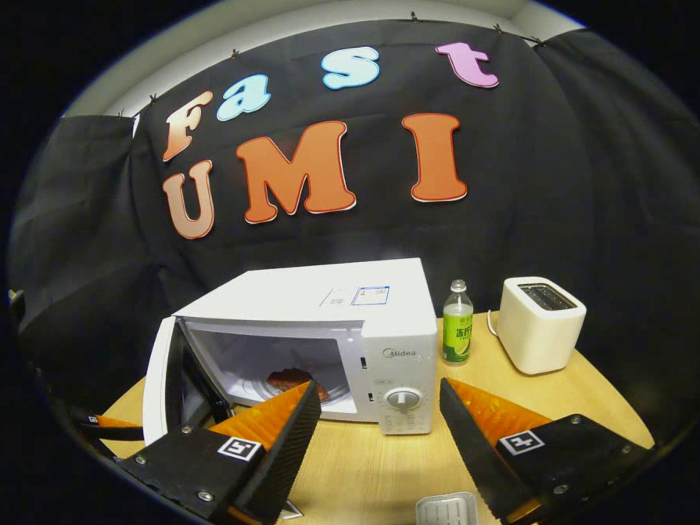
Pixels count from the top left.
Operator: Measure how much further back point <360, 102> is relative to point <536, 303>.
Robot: 24.2 centimeters.
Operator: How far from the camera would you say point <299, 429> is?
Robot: 9.6 centimeters.
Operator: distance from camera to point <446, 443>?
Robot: 26.2 centimeters.
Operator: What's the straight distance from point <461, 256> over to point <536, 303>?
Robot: 32.9 centimeters.
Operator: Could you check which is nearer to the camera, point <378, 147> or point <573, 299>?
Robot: Point <573, 299>.
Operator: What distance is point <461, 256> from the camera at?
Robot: 66.3 centimeters.
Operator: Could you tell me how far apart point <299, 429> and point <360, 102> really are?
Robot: 80.2 centimeters.
